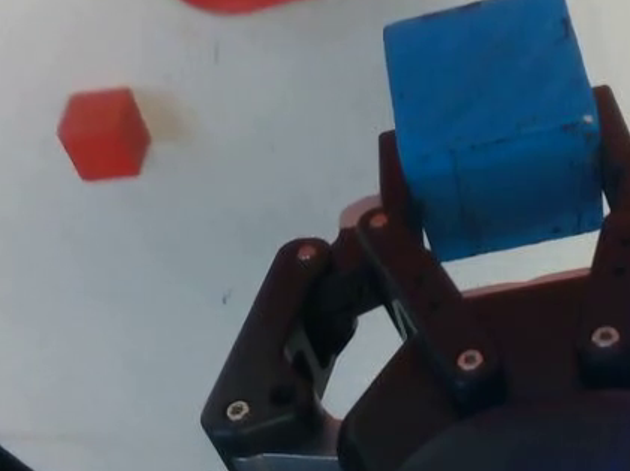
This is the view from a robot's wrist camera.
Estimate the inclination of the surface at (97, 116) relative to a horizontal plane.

Roughly 86°

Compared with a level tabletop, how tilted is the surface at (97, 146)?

Roughly 1°

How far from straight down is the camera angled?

Roughly 46°

